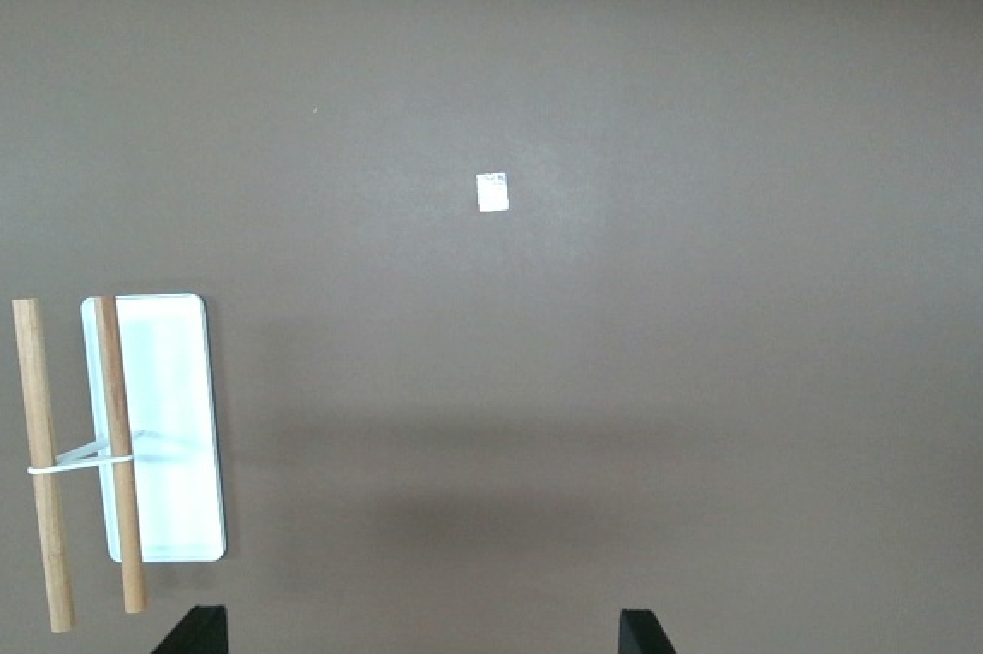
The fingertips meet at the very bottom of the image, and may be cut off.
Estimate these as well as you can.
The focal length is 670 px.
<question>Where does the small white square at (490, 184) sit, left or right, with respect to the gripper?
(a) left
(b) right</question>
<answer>(b) right</answer>
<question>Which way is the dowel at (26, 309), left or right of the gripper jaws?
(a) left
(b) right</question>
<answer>(a) left</answer>
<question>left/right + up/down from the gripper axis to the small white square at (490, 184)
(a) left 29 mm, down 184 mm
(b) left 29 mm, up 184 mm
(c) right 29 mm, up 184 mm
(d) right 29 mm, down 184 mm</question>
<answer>(c) right 29 mm, up 184 mm</answer>
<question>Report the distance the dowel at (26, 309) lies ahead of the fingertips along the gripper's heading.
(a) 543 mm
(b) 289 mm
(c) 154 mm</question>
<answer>(b) 289 mm</answer>
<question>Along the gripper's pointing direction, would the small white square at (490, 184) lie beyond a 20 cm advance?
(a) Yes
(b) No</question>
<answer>(a) Yes</answer>
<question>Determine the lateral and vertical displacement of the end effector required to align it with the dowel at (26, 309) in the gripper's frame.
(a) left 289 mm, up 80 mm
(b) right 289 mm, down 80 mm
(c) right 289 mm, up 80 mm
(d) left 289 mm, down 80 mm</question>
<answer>(a) left 289 mm, up 80 mm</answer>
